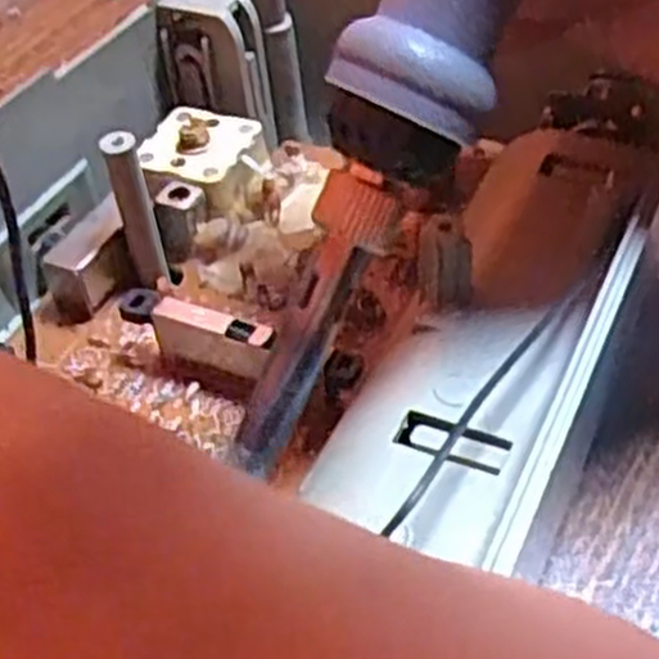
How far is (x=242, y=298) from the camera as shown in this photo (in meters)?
0.201

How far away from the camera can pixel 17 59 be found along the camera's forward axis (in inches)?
12.26

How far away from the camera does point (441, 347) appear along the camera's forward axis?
0.167m

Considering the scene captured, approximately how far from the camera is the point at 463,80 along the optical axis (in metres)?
0.138

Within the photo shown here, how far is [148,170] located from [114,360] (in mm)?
44

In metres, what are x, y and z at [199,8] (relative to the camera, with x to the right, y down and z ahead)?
(-0.027, -0.066, 0.219)

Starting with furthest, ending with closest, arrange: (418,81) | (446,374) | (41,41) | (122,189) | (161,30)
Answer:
(41,41), (161,30), (122,189), (446,374), (418,81)

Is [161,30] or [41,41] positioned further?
[41,41]

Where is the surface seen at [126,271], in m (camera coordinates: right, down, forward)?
(-0.040, -0.011, 0.208)

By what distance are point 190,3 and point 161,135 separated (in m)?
0.029

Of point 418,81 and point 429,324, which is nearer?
point 418,81

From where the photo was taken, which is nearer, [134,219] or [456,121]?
[456,121]

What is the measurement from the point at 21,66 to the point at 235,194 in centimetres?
12.7

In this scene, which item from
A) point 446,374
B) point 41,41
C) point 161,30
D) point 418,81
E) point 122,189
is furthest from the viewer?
point 41,41

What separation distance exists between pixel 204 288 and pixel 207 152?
29 millimetres

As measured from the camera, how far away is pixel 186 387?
0.611ft

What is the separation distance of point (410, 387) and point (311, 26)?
0.110m

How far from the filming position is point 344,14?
9.42 inches

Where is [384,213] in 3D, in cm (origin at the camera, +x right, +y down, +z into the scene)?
(0.8, -1.6, 14.6)

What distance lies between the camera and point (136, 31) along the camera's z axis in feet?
0.725

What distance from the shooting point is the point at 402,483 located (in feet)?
0.493

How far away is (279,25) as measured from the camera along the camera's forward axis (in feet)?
0.759
